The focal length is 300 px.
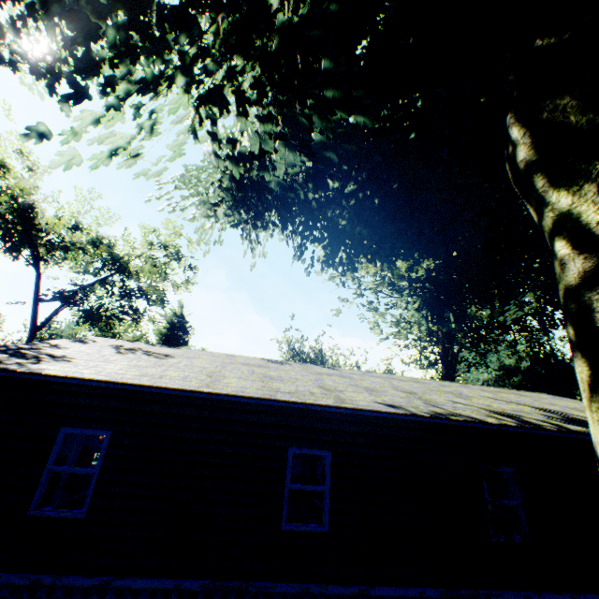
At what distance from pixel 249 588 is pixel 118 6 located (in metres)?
9.66

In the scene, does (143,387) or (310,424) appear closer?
(143,387)

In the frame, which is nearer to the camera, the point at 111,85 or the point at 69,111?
the point at 111,85

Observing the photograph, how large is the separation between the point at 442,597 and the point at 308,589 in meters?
3.03

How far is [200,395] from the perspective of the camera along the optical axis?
611 centimetres

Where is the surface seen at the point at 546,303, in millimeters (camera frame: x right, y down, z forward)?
(6729, 115, 8172)

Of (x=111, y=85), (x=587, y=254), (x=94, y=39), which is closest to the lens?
(x=587, y=254)

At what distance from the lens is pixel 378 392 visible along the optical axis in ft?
28.2

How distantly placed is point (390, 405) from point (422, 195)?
5.49 meters

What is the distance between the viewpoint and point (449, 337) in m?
22.9

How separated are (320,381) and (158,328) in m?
26.6

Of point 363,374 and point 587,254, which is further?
point 363,374

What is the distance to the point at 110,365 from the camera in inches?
283

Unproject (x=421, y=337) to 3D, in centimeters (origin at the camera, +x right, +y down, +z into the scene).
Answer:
(1337, 415, 3278)

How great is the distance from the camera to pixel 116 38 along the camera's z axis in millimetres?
4109

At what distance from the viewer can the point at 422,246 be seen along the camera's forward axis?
734 cm

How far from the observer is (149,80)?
508cm

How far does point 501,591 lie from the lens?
21.8 ft

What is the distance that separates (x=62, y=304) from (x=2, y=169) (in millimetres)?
8981

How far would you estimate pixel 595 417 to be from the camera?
2562mm

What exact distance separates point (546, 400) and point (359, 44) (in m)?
14.6

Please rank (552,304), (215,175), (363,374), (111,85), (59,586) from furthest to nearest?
1. (363,374)
2. (215,175)
3. (552,304)
4. (59,586)
5. (111,85)

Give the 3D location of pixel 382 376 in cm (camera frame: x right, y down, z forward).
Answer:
(344, 321, 1245)
